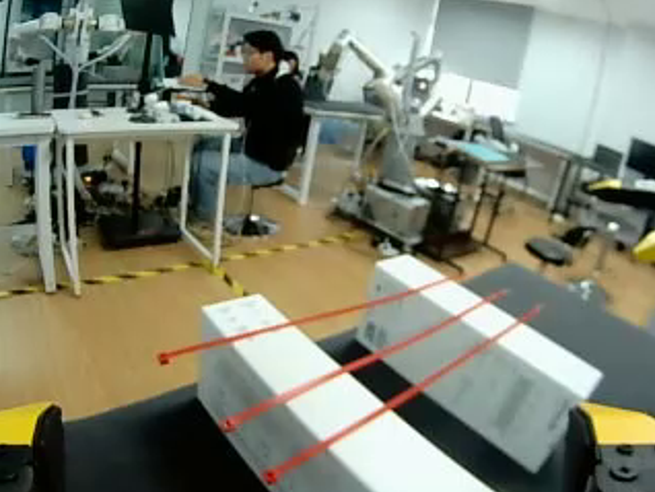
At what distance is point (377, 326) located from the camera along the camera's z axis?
0.521 m

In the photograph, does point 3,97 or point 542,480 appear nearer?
point 542,480

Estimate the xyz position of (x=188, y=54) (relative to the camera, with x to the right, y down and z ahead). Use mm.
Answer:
(-1657, -2274, 4664)

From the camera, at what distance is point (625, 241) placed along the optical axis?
3.940m

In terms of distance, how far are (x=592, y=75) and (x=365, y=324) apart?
523.0 cm

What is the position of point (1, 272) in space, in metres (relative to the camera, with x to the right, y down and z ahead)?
(-1.573, 0.151, 1.680)

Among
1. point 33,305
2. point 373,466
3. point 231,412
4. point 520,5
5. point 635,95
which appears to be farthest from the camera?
point 520,5

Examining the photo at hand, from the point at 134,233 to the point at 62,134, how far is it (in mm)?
903

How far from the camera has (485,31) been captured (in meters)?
5.114

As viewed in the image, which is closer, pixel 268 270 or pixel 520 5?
pixel 268 270

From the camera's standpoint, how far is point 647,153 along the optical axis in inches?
138.33

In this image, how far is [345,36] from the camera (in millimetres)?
2624

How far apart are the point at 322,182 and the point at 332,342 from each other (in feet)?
11.517

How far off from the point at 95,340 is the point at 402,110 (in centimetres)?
243.0

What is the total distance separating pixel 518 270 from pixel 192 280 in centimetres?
158.5

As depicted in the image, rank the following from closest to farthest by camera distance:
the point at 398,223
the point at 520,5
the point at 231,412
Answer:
1. the point at 231,412
2. the point at 398,223
3. the point at 520,5

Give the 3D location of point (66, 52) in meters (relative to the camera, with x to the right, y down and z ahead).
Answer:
(-1.674, -1.227, 2.239)

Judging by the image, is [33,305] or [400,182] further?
[400,182]

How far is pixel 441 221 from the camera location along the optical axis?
117.78 inches

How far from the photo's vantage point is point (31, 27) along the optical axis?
2.036 m

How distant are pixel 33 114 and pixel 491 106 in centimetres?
532.6

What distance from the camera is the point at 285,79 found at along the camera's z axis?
86.84 inches

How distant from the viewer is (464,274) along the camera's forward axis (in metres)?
2.658
